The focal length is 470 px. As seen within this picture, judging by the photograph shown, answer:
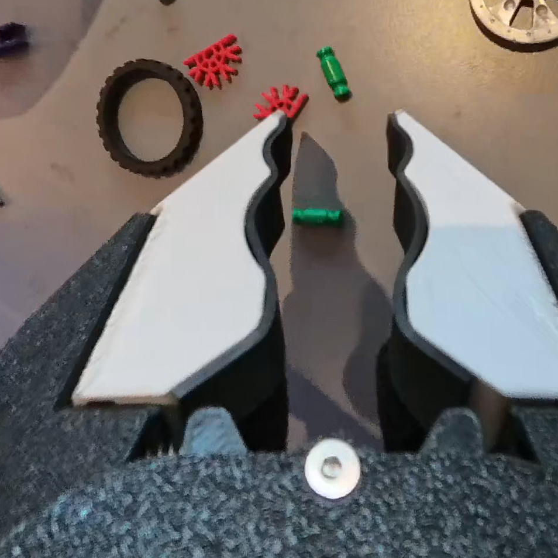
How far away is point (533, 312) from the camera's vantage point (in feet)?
0.236

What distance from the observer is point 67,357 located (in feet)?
0.250

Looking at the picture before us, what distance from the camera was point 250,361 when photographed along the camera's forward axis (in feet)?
0.245

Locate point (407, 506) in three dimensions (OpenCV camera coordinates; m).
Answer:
(0.014, 0.022, 0.054)

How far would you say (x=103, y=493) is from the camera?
0.059m

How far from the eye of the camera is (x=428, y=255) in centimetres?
8.2

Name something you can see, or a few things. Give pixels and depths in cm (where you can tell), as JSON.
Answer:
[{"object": "short green rod", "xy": [316, 216], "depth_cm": 16.3}, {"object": "small red connector", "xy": [280, 101]}, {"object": "small tyre", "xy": [148, 116], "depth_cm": 18.6}]

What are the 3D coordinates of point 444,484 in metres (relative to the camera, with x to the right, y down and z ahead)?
(0.018, 0.021, 0.054)

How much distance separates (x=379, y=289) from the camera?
16.7 centimetres

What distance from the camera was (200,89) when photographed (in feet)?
0.572

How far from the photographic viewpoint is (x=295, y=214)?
16.7 cm
